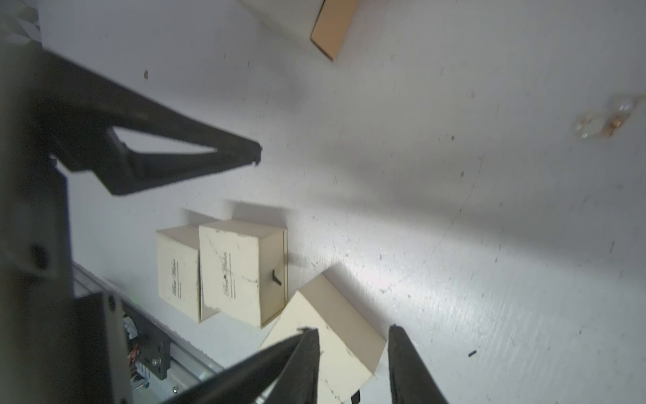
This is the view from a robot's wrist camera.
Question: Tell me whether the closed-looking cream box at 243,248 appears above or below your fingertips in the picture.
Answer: above

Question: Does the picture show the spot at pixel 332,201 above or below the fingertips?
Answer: above

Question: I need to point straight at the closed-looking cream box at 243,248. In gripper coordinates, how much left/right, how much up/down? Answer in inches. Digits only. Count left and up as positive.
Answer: (3.0, -1.0)

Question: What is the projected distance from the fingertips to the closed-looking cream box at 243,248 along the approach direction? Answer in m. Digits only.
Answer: 0.091

